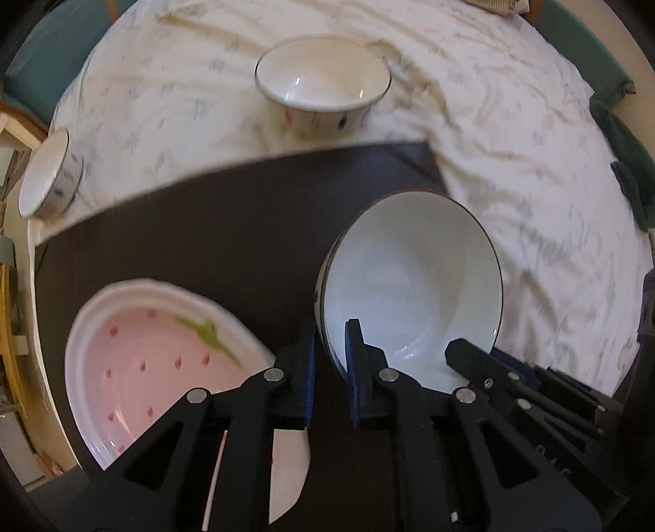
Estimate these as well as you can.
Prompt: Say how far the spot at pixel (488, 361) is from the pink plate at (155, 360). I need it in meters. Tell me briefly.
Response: Somewhere around 0.213 meters.

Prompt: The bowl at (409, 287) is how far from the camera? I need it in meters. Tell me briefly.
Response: 0.152 meters, roughly.

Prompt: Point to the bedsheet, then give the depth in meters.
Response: (511, 135), 0.212 meters

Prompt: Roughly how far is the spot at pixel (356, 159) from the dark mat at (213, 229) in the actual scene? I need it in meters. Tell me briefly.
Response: Around 0.132 meters, point to point.

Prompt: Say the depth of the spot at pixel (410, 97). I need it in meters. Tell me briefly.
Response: Maybe 0.217 meters.

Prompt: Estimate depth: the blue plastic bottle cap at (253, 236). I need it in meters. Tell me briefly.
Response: There isn't a blue plastic bottle cap in this view.

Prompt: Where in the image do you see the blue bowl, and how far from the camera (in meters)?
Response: I can't spot any blue bowl.

